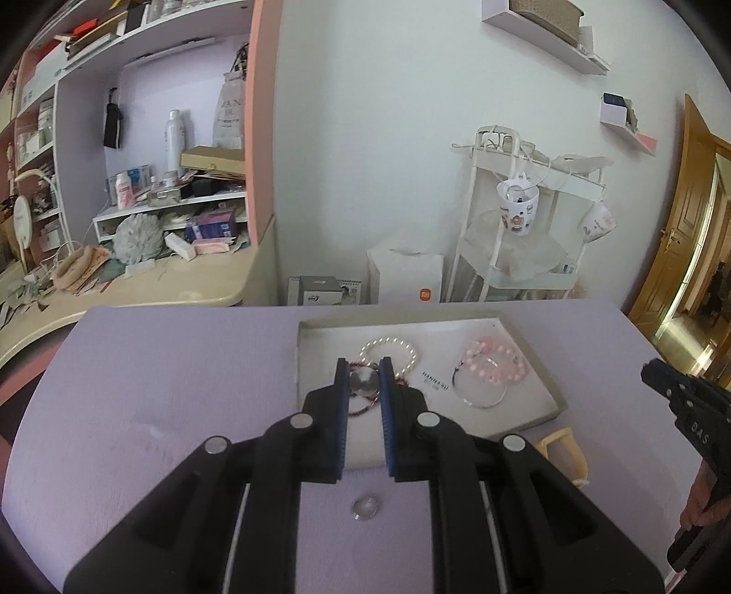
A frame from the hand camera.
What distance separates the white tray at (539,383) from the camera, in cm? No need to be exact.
30 cm

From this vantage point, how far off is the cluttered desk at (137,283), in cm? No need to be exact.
44 cm

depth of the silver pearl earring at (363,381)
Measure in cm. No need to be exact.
12 cm

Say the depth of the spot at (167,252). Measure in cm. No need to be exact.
54 cm

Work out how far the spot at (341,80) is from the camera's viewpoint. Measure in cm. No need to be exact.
59 cm

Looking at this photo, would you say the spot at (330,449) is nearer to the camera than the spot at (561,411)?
yes

